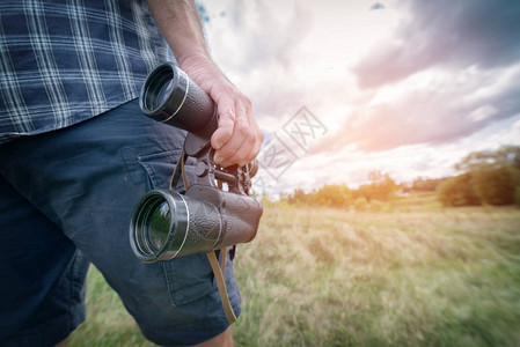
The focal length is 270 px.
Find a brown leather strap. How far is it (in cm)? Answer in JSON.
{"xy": [210, 255], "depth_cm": 27.7}
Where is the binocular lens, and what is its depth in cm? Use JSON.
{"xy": [159, 226], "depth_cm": 25.5}
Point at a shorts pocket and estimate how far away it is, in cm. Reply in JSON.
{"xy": [183, 267], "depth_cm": 27.6}
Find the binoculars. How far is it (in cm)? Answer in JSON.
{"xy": [204, 194], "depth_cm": 27.2}
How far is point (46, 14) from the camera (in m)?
0.273
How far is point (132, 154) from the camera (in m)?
0.272
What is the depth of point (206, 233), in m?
0.246
